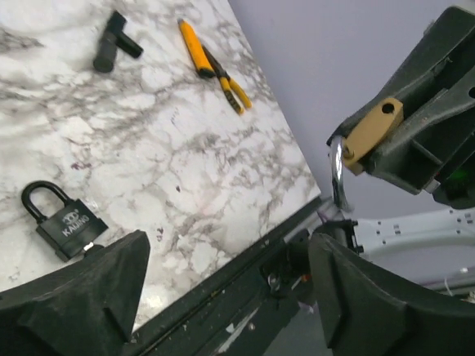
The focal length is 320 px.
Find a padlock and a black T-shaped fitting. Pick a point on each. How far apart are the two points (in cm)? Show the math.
Padlock: at (73, 226), depth: about 33.6 cm
Black T-shaped fitting: at (112, 38), depth: about 46.8 cm
Difference across the image: about 26.6 cm
Depth difference = 46.8 - 33.6 = 13.2 cm
Total distance = sqrt(difference across the image^2 + depth difference^2) = sqrt(26.6^2 + 13.2^2) = 29.7 cm
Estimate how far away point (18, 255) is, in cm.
31.4
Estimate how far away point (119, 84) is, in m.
0.480
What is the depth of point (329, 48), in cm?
76.8
